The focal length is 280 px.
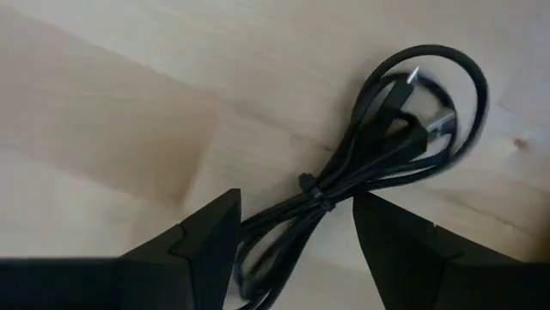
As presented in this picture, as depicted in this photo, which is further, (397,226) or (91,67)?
(91,67)

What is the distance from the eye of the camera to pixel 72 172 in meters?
0.11

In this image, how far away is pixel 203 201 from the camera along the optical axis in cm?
11.4

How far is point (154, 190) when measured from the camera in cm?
11.1

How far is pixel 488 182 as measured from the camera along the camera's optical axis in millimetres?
130

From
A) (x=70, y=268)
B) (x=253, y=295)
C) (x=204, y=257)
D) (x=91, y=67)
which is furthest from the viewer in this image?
(x=253, y=295)

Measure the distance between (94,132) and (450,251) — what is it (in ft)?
0.39

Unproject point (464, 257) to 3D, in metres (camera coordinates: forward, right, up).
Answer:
(0.059, 0.041, -0.022)

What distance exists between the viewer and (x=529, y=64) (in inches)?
4.80

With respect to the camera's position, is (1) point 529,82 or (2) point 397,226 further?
(1) point 529,82

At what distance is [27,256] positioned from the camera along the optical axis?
109 mm

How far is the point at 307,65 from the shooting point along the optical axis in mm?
110

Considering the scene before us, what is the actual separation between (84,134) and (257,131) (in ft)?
0.21

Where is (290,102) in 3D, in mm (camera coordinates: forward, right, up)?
(112, 6, 21)

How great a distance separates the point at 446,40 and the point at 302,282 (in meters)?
0.12

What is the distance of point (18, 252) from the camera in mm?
108

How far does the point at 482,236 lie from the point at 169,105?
155 millimetres
